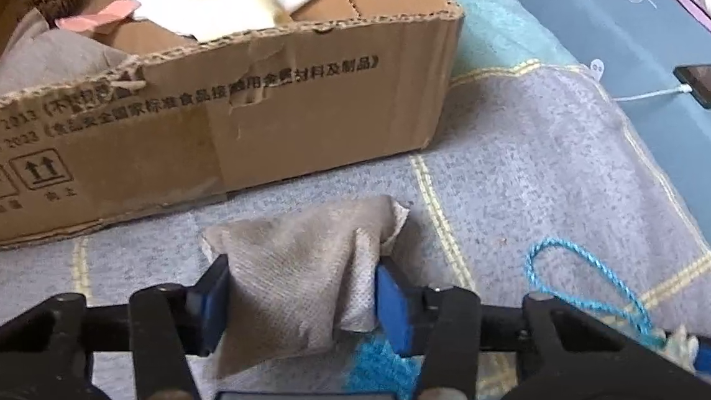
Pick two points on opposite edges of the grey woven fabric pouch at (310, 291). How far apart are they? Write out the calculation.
True size: about 4.8 cm
Edges: (293, 210), (323, 353)
Apparent size = sqrt((323 - 293)^2 + (353 - 210)^2) = 146 px
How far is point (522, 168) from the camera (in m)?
0.21
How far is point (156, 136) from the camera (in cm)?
15.7
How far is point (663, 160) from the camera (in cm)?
48.0
